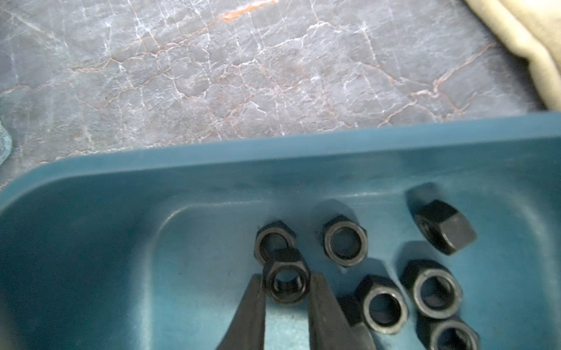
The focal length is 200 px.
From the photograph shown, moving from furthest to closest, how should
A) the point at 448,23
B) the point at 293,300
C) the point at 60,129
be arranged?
the point at 60,129 > the point at 448,23 > the point at 293,300

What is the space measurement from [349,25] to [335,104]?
4.6 cm

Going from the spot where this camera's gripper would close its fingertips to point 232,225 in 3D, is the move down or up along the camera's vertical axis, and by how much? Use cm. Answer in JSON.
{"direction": "up", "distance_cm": 2.2}

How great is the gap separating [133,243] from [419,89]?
18.2cm

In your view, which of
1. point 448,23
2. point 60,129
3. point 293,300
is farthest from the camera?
point 60,129

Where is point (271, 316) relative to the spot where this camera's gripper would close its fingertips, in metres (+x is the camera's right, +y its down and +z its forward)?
(-0.006, 0.025, 0.015)

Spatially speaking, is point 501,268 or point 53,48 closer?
point 501,268

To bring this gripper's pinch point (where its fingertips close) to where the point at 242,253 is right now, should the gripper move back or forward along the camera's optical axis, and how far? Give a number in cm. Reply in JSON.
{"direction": "forward", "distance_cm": 1.8}

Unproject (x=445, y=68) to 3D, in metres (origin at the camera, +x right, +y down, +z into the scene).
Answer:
(0.092, -0.055, 0.111)

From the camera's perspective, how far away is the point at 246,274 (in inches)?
4.42

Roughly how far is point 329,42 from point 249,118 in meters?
0.065

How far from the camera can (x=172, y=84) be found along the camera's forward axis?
0.422 feet

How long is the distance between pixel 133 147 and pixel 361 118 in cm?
14.4

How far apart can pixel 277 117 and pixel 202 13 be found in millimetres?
84

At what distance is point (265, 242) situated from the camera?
10.4cm

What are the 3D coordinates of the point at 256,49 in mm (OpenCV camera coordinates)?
(-16, -73, 124)

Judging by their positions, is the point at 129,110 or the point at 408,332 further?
the point at 129,110

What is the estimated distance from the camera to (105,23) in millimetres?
137

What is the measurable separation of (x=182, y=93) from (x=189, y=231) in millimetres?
82

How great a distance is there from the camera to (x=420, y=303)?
92 millimetres

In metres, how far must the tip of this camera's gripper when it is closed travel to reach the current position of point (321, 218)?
0.037

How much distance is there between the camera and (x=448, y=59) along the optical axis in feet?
0.364

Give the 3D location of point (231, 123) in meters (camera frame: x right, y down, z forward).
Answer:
(-0.032, -0.028, 0.122)

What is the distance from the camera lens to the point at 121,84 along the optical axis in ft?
0.435

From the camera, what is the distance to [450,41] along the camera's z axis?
0.111 m

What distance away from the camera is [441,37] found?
4.42 inches

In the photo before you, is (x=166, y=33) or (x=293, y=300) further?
(x=166, y=33)
